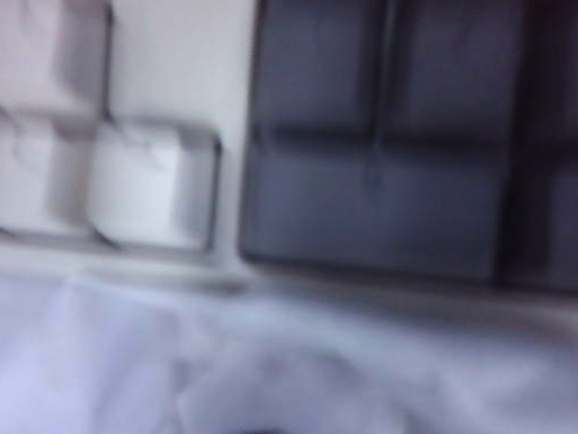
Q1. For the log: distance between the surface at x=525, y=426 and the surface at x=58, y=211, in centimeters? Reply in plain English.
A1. Somewhere around 9.5 cm.

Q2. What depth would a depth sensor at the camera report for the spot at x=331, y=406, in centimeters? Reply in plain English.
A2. Roughly 10.0 cm.

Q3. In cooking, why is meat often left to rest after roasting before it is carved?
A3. Resting helps the meat hold on to its juices, so less runs out when it is carved.

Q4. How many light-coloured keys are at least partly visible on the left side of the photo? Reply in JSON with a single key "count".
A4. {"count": 3}

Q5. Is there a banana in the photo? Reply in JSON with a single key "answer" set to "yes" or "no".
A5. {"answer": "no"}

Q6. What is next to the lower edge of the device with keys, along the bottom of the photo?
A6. A pale, crumpled, cloth-like material is next to the lower edge of the device.

